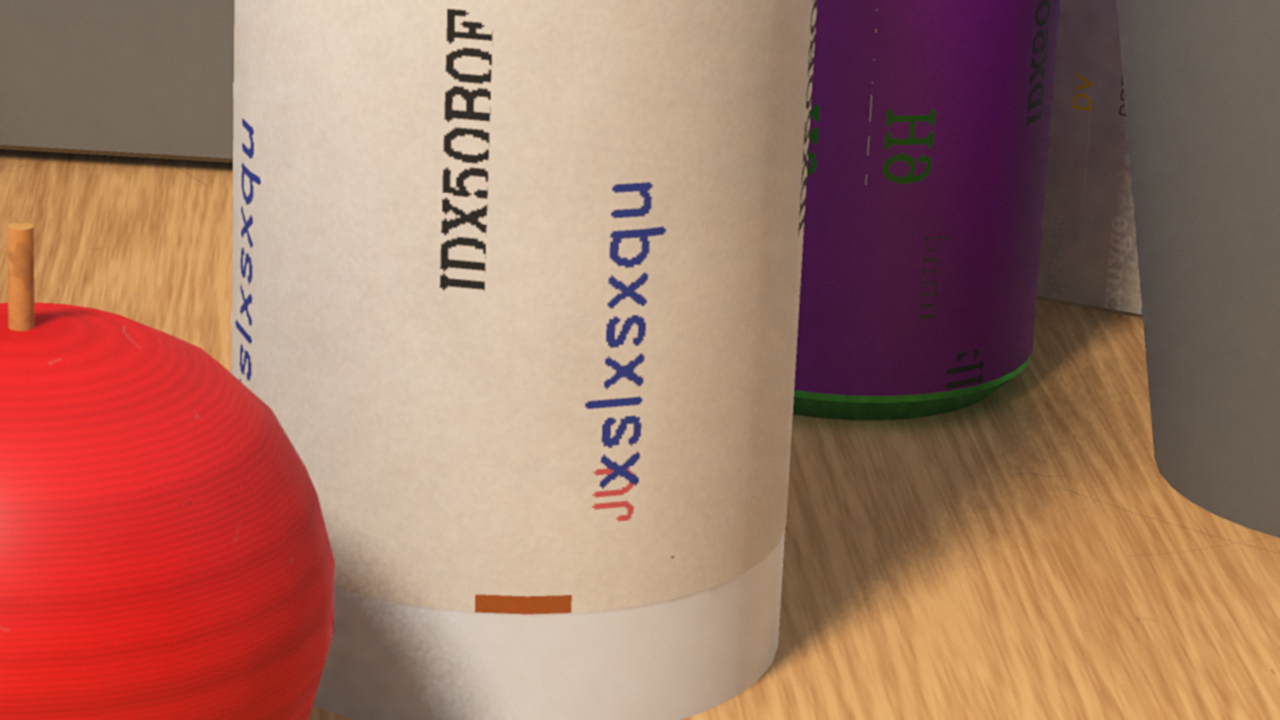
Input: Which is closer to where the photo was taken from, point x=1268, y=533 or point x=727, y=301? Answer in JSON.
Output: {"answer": "point x=727, y=301"}
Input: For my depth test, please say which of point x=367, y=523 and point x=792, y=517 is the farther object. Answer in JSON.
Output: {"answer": "point x=792, y=517"}
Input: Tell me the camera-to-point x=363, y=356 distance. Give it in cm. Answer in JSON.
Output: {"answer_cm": 41.0}
